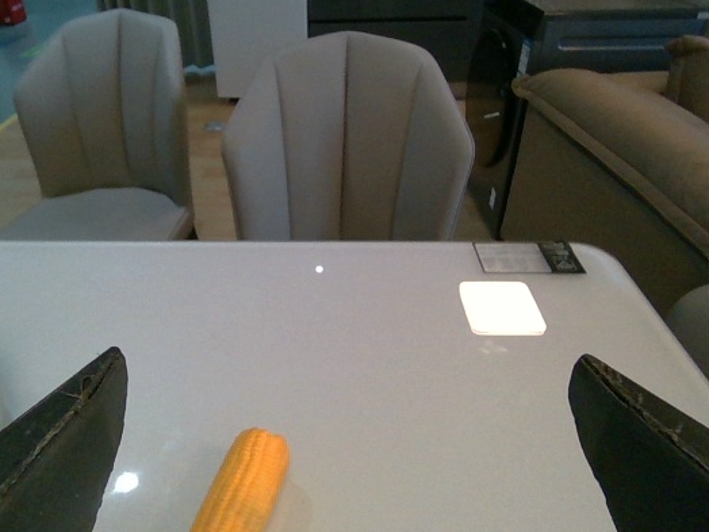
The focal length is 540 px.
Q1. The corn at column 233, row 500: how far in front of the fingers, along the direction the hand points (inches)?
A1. 6.6 in from the fingertips.

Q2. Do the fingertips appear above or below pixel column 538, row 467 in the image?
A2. In the image, the fingertips are above pixel column 538, row 467.

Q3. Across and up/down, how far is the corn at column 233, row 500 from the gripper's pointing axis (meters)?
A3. It's 0.059 m to the left and 0.278 m down in the gripper's frame.

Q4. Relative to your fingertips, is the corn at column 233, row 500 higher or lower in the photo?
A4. In the photo, the corn at column 233, row 500 appears lower than the fingertips.

